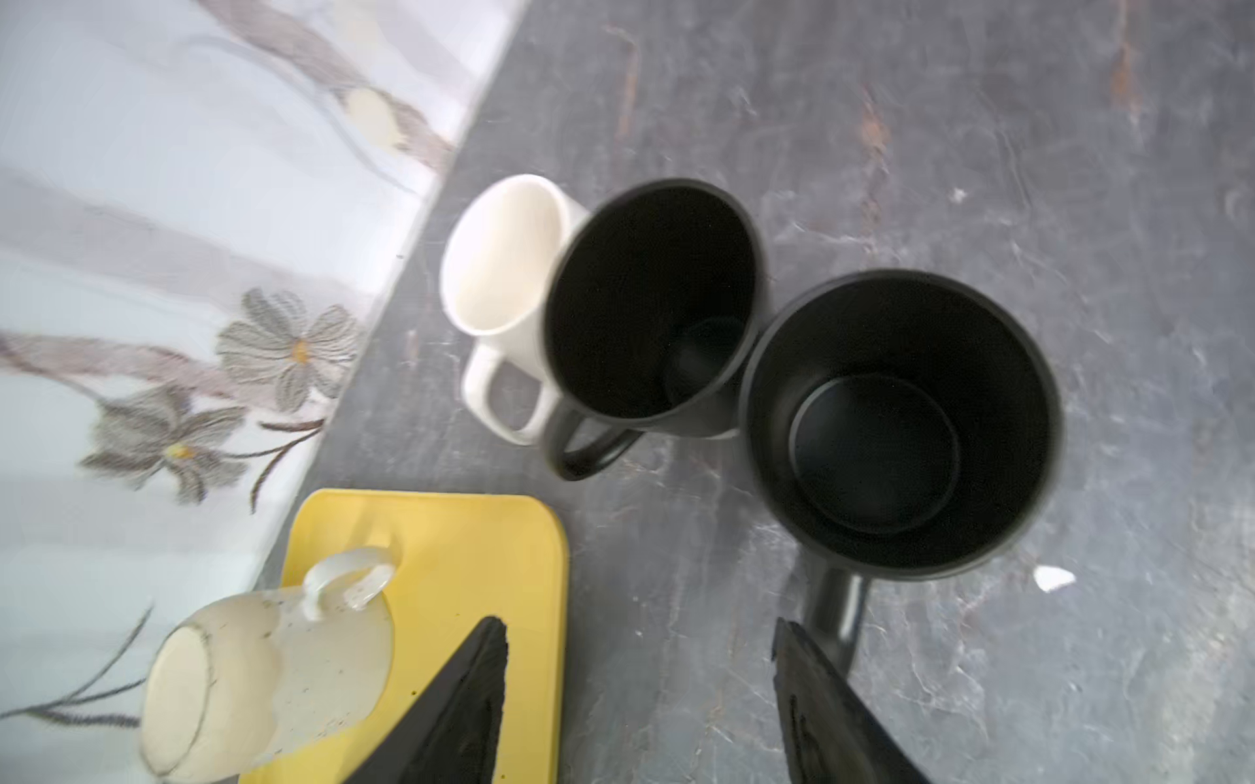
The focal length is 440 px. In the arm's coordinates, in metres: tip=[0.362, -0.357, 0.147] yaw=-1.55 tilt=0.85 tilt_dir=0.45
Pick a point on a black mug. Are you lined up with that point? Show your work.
Black mug: at (896, 420)
Going straight down, the gripper lands at: (759, 576)
Offset right in the picture ≈ 0.068 m
Offset up in the picture ≈ 0.065 m
Picture right, in the arm's axes = (cos(yaw), sin(yaw)) = (cos(-1.55), sin(-1.55)) = (0.021, -1.000)
Picture up, in the arm's axes = (-sin(yaw), cos(yaw)) = (1.000, 0.021)
Move = offset right × picture right + offset up × picture up = 0.068 × (0.021, -1.000) + 0.065 × (1.000, 0.021) = (0.066, -0.067) m
New position = tip + move = (0.362, -0.357) + (0.066, -0.067) = (0.428, -0.424) m
Distance to move = √(0.066² + (-0.067)²) = 0.094 m
Lined up (within 0.02 m)? 0.094 ≥ 0.02, so no
